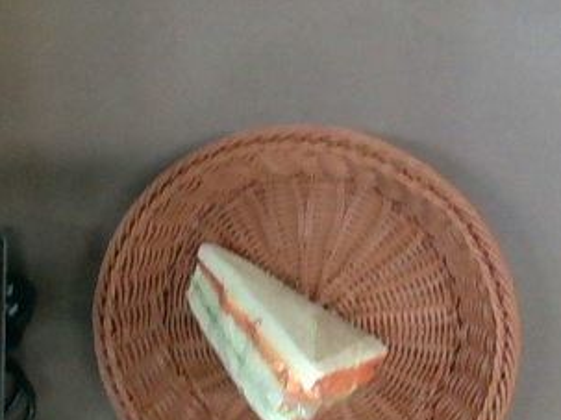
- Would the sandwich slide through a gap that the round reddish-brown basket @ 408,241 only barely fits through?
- Yes
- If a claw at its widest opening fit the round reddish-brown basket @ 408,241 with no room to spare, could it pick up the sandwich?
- Yes
